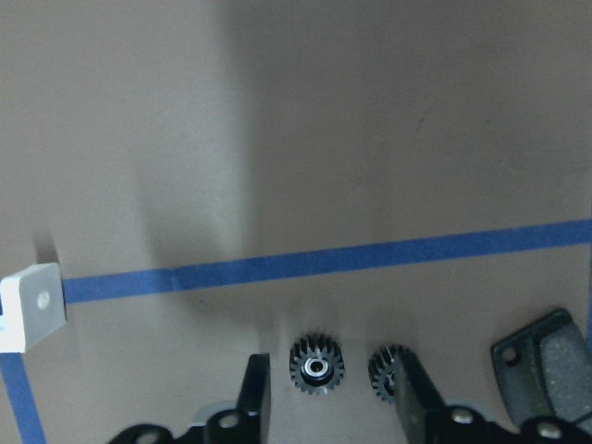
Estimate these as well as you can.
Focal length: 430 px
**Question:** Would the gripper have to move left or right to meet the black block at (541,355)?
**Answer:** right

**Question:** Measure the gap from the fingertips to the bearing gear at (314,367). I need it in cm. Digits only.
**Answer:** 1.3

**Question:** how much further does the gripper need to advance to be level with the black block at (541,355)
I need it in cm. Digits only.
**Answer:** 1.2

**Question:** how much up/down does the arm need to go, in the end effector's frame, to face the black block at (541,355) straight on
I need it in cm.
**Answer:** up 0.4

